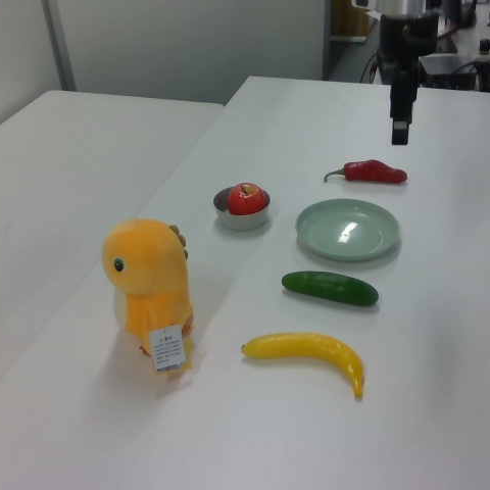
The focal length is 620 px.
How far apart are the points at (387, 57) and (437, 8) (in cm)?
8.3
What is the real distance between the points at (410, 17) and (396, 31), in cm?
2.3
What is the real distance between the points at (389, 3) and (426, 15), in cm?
5.3
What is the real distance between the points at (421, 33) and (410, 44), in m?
0.02
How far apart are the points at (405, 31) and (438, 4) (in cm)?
5.2
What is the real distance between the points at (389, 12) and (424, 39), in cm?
5.8
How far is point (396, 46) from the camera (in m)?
0.82
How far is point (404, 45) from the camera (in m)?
0.81
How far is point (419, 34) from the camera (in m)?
0.80
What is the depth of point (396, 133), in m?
0.85
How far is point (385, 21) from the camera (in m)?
0.83
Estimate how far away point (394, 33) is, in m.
0.81
